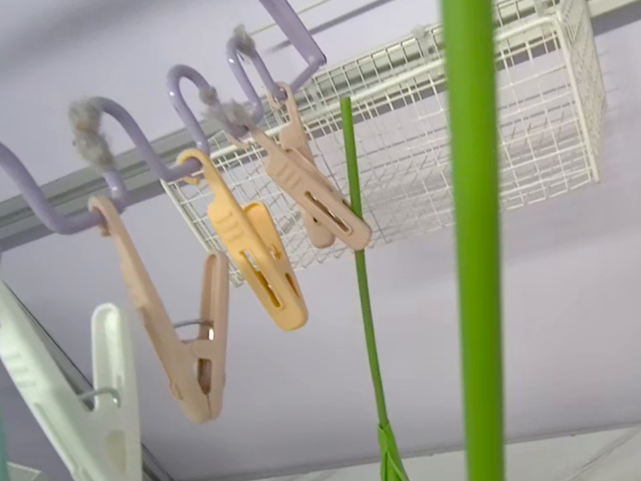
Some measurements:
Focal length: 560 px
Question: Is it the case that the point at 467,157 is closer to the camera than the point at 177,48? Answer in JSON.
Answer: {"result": true}

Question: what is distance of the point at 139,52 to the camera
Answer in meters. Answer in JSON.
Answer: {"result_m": 0.583}

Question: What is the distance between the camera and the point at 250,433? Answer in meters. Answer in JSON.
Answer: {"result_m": 0.785}

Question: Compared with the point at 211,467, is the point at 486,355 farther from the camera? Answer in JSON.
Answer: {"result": false}

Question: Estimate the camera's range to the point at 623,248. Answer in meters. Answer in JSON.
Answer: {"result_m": 0.461}

